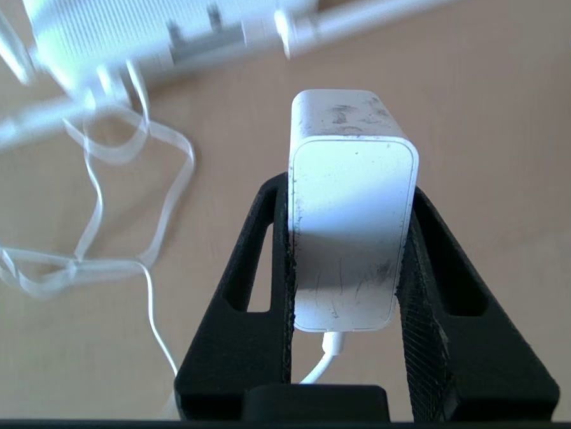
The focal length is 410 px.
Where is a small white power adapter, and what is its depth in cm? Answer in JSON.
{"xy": [349, 226], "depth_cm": 10.0}
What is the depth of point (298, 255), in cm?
10.5
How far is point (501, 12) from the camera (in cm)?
37.4
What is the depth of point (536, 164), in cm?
31.8
